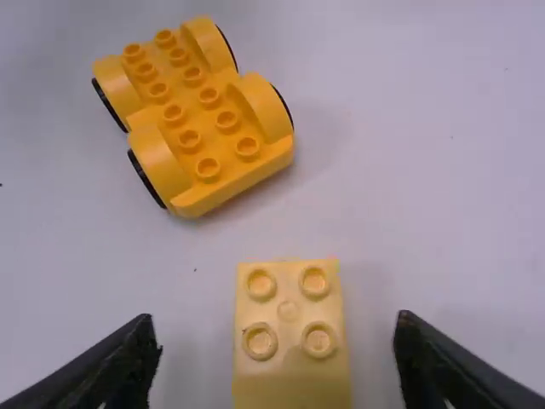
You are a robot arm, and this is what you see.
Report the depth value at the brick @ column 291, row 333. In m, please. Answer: about 0.091 metres
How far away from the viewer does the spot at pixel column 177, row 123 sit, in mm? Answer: about 130 millimetres
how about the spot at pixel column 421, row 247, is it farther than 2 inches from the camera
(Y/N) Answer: Y
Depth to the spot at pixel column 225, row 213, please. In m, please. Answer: about 0.136 metres
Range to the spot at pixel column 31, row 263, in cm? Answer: about 13.3 centimetres
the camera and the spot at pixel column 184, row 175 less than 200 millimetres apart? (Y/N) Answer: Y
